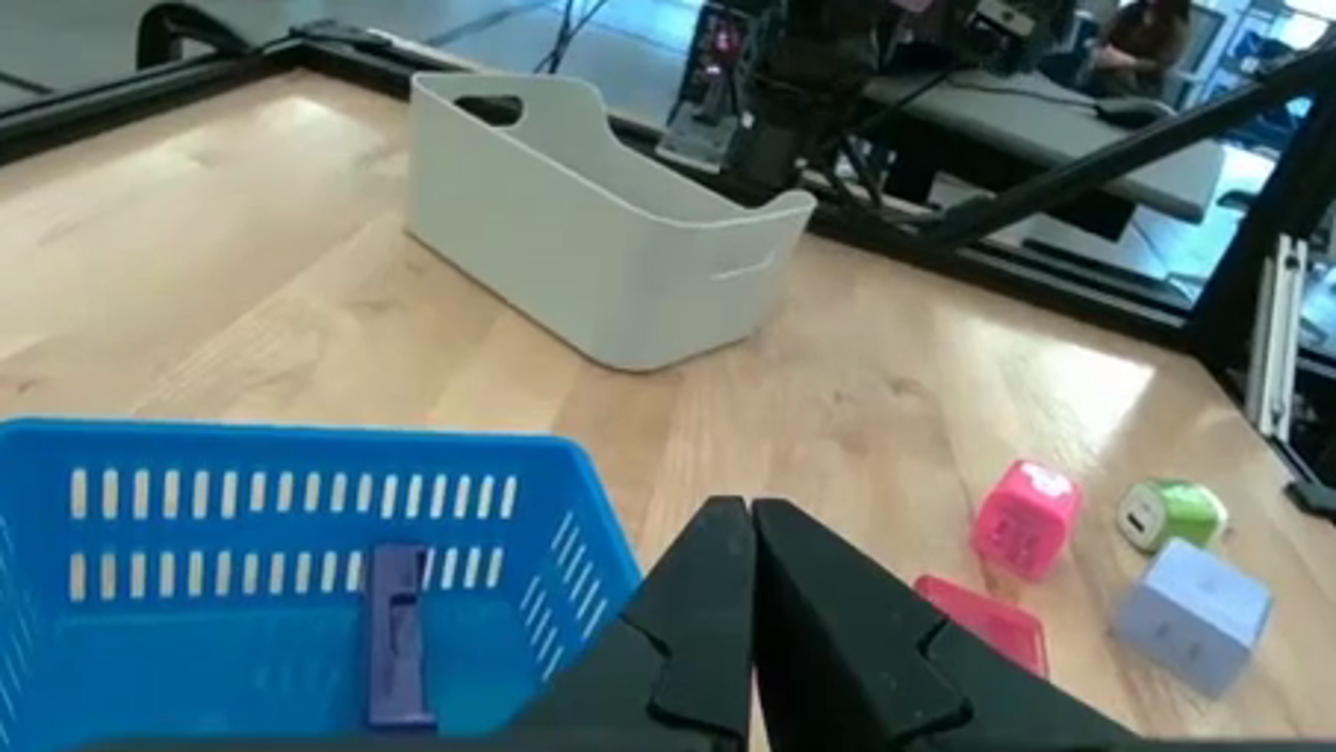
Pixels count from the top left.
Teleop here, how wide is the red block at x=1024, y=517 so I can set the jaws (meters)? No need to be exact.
Roughly 0.03 meters
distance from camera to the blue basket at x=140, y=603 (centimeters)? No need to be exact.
Roughly 26 centimeters
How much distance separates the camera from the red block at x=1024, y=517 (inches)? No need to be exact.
Roughly 15 inches
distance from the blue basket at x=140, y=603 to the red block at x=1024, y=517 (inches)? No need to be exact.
Roughly 13 inches
